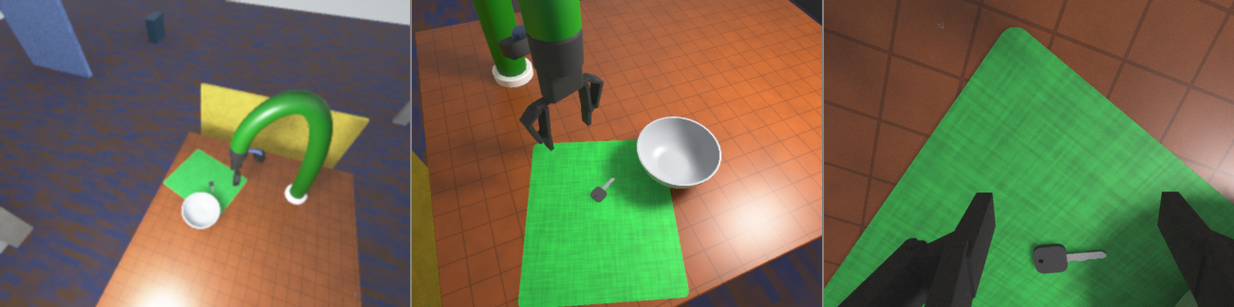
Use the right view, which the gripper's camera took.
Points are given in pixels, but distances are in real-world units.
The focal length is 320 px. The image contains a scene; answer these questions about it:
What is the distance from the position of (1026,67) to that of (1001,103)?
28 mm

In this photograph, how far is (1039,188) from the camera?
0.23 m

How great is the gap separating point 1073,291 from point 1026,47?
0.20 m

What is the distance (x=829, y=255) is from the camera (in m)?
0.27

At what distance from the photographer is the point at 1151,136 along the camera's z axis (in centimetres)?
21.0

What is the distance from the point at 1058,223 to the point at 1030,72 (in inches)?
4.44

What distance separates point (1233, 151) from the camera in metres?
0.21

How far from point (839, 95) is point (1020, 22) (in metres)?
0.13

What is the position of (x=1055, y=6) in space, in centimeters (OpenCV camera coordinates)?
(1.5, -8.5, 18.6)

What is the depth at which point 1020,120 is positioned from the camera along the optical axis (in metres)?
0.21

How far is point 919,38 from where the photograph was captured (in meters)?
0.20

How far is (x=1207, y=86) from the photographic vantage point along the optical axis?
19.6 centimetres

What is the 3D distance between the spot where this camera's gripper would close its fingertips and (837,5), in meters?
0.18

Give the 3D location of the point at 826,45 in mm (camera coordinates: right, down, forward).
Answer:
(-124, -66, 207)

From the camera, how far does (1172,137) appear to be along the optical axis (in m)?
0.21

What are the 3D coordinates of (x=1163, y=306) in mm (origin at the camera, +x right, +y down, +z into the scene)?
(113, 129, 266)

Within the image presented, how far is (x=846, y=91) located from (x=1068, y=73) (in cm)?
14.3

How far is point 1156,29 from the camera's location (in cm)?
18.6

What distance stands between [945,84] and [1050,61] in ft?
0.23
